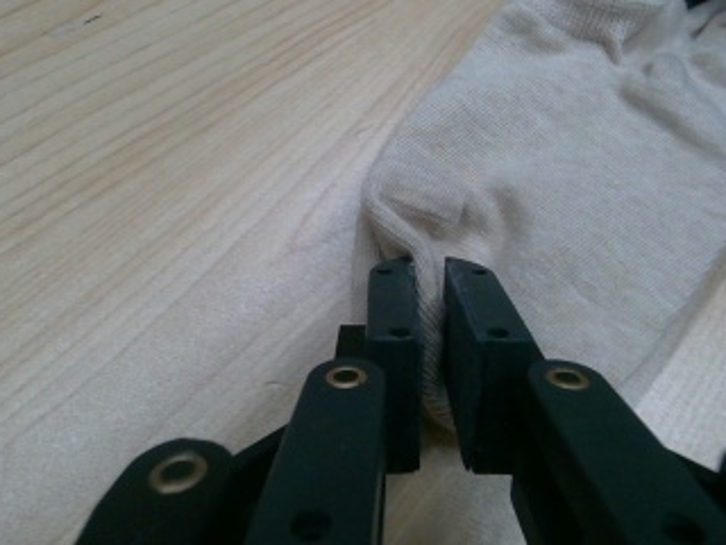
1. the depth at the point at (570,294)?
~3.9 in.
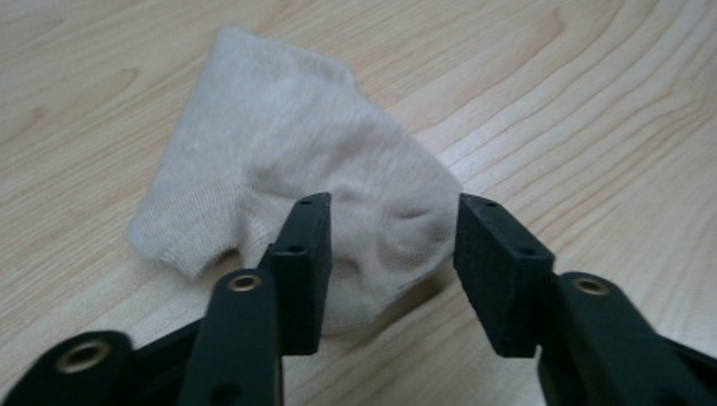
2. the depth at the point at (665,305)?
~4.4 in.
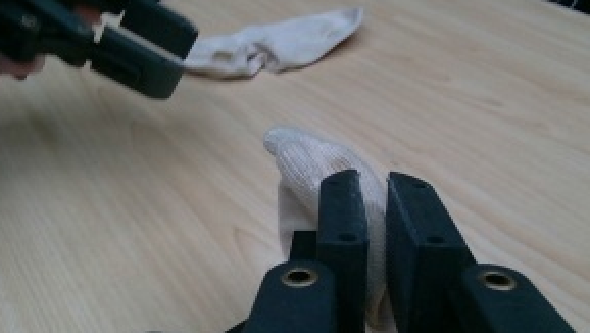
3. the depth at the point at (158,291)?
~8.3 in.
